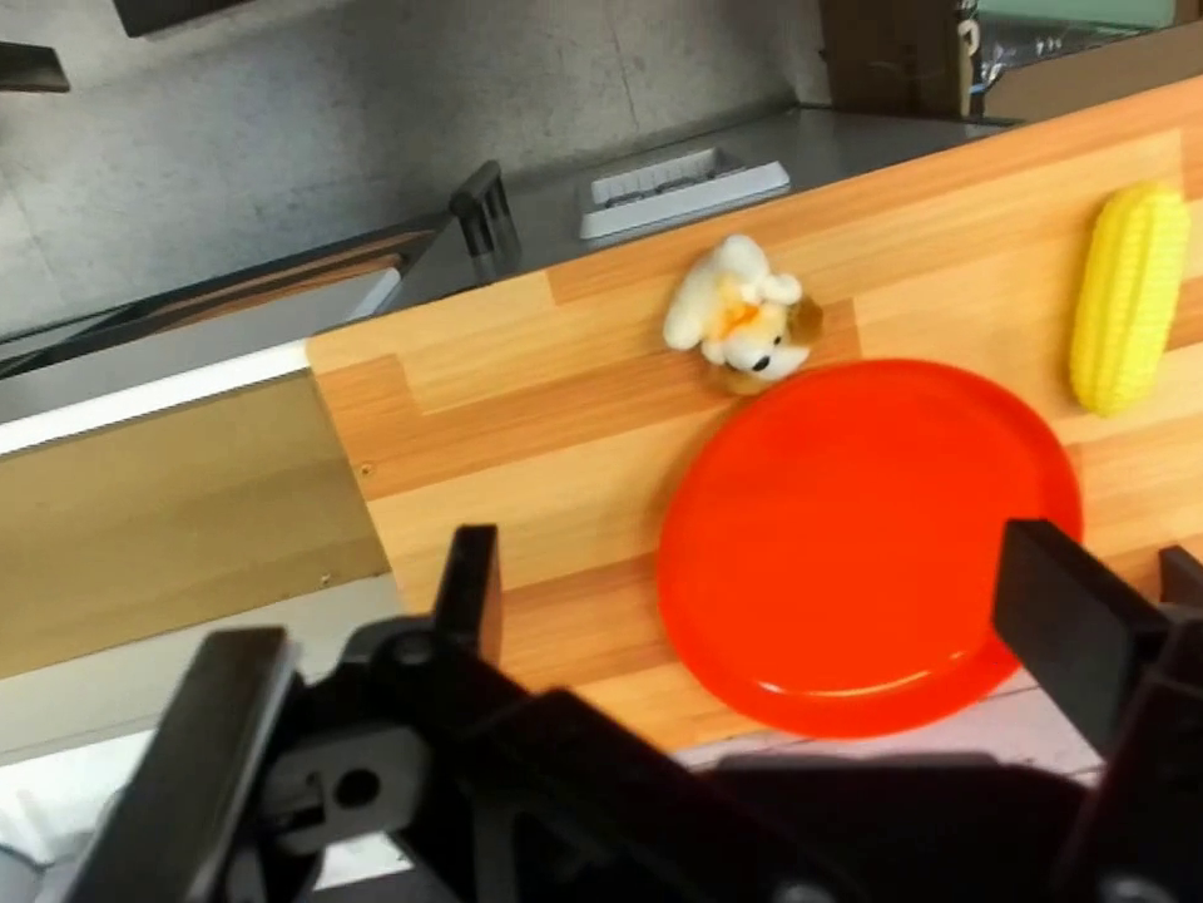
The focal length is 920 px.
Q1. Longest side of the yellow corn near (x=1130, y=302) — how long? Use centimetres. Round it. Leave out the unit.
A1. 9

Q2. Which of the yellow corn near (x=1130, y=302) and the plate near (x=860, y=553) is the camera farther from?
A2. plate

